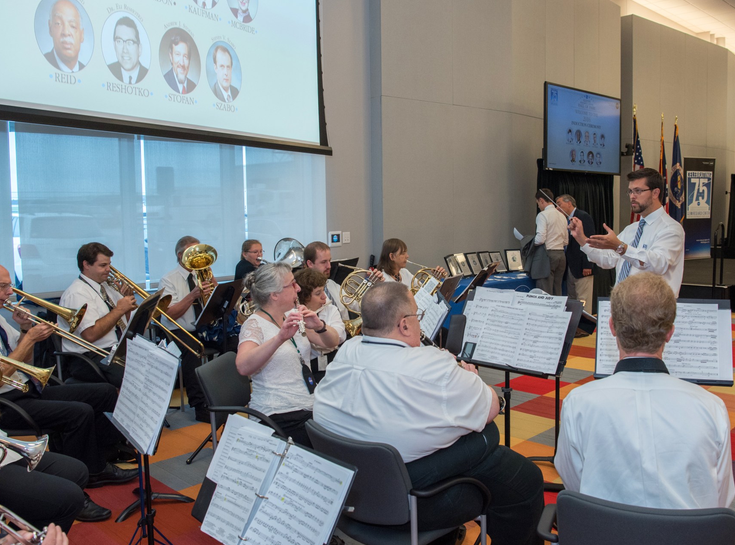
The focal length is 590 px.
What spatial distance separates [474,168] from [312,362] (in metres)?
4.87

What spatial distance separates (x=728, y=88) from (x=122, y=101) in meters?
14.5

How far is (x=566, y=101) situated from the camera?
8320 millimetres

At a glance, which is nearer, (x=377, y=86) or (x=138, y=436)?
(x=138, y=436)

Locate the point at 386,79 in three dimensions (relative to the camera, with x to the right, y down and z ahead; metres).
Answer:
(0.21, -2.20, 6.69)

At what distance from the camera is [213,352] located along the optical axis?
4.60m

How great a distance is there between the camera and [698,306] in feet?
8.25

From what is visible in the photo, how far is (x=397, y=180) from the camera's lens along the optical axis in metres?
6.93

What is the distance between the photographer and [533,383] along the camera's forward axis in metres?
5.56

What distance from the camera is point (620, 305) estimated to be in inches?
70.3

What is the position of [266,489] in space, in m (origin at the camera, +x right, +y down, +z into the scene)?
(-0.28, 0.61, 1.63)

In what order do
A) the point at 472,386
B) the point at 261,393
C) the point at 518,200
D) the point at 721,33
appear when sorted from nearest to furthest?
the point at 472,386
the point at 261,393
the point at 518,200
the point at 721,33

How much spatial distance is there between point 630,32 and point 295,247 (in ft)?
28.6

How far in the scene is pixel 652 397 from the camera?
5.15 feet

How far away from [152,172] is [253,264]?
1222mm

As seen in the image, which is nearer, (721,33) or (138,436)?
(138,436)

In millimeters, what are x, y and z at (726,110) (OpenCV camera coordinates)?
(8512, -3836, 14059)

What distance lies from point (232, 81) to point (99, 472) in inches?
136

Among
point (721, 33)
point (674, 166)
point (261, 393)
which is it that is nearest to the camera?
point (261, 393)

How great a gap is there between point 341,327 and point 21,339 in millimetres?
1900

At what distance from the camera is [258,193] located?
6080mm

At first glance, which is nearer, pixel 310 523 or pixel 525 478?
pixel 310 523

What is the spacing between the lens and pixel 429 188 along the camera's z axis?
7345 millimetres
